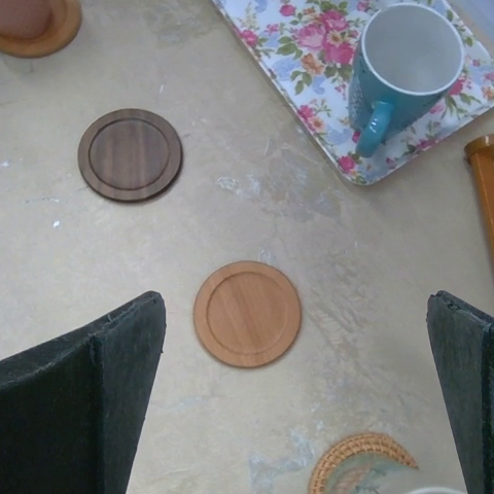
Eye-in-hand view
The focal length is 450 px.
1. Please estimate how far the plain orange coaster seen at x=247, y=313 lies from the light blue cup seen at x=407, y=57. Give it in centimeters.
25.6 cm
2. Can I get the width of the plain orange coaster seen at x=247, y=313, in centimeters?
9.0 cm
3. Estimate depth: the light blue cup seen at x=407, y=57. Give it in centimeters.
37.9 cm
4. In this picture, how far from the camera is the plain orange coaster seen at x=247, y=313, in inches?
14.9 in
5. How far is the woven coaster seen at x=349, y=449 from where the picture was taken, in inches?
14.4 in
